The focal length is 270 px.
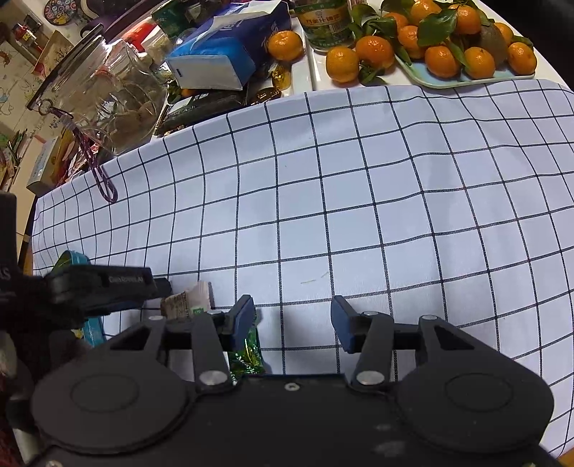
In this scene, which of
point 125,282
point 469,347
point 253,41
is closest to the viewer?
point 469,347

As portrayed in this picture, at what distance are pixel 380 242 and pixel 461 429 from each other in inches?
6.69

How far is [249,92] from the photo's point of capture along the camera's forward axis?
0.288 meters

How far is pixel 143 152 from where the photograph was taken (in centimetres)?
27.4

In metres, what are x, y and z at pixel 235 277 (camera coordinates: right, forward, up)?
(-0.051, 0.227, -0.036)

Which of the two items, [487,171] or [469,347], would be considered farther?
[487,171]

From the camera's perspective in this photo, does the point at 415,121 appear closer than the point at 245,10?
Yes

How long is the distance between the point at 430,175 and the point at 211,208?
0.683 feet

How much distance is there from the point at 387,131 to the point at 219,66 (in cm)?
19.4

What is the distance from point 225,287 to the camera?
0.227 m

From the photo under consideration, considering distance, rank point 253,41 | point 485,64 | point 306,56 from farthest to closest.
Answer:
point 306,56 → point 253,41 → point 485,64

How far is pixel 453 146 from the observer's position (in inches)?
7.88

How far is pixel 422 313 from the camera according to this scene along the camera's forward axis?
169mm

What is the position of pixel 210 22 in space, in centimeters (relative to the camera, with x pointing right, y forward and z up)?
(-11.3, 26.3, 28.8)

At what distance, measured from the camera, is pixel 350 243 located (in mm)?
205

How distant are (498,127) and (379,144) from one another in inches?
5.15

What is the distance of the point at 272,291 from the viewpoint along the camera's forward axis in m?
0.212

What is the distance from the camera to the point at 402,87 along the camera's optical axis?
0.750 ft

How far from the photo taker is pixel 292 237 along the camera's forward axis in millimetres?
223

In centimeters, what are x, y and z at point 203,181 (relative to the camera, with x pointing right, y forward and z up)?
(-9.8, 27.4, 5.8)

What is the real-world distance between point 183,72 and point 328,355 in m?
0.344

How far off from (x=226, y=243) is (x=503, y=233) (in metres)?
0.240

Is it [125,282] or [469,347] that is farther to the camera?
[125,282]
